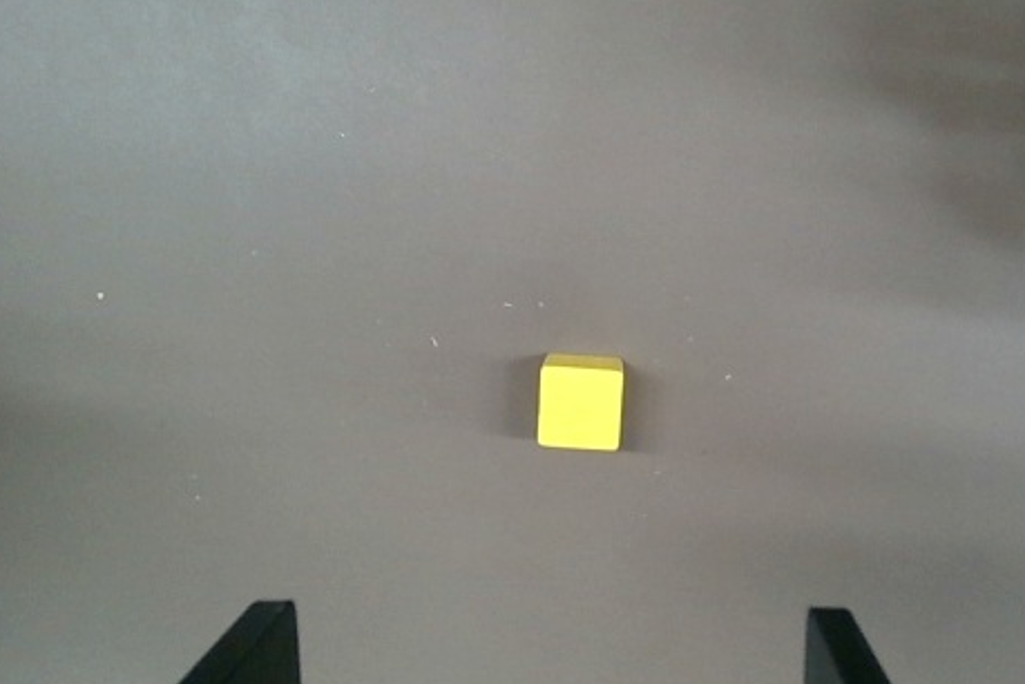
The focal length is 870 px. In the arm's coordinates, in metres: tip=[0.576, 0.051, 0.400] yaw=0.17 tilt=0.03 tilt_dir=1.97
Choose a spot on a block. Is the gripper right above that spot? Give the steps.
Block: at (583, 405)
Going straight down, the gripper lands at: (599, 349)
Gap right in the picture ≈ -0.009 m
Gap up in the picture ≈ -0.026 m
Picture right, in the arm's axes = (cos(yaw), sin(yaw)) = (cos(0.17), sin(0.17)) = (0.986, 0.169)
Picture up, in the arm's axes = (-sin(yaw), cos(yaw)) = (-0.169, 0.986)
Move = gap right * picture right + gap up * picture up = -0.009 * (0.986, 0.169) + (-0.026) * (-0.169, 0.986) = (-0.004, -0.027) m
New position = tip + move = (0.576, 0.051) + (-0.004, -0.027) = (0.572, 0.024) m
Distance to move = sqrt((-0.004)^2 + (-0.027)^2) = 0.027 m
Lined up (within 0.02 m)? 0.027 >= 0.02, so no
